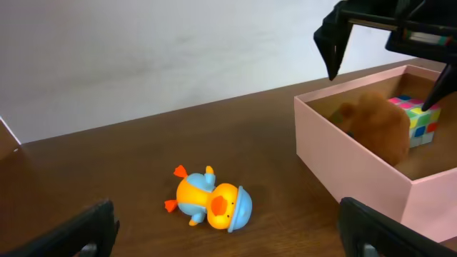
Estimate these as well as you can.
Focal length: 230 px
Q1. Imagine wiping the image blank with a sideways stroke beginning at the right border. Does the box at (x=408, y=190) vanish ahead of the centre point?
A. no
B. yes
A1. B.

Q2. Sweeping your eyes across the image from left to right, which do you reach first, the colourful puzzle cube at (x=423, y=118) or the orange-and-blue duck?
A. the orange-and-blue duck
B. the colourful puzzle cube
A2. A.

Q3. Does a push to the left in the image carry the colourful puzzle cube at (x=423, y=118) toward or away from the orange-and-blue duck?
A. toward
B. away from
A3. A.

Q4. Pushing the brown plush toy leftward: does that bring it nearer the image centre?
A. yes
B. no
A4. A.

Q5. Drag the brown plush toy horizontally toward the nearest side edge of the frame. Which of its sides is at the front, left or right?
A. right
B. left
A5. A.

